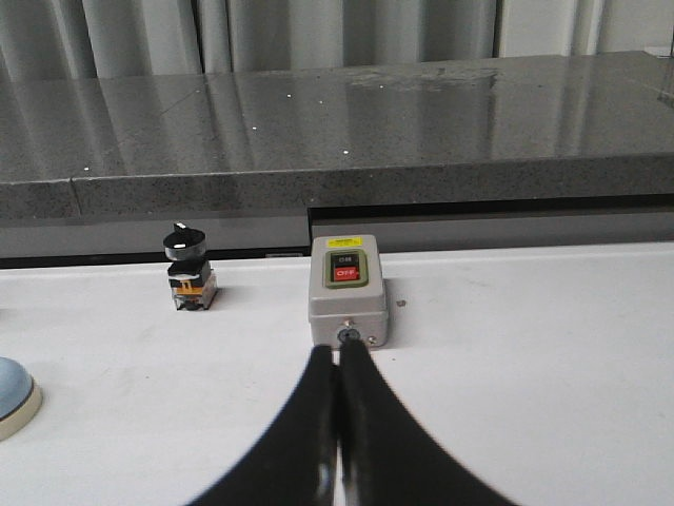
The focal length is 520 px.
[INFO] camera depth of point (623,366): 37 cm
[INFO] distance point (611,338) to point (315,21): 87 cm
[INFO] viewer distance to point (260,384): 37 cm
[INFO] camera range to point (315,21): 106 cm
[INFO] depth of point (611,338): 39 cm
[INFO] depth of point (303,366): 39 cm
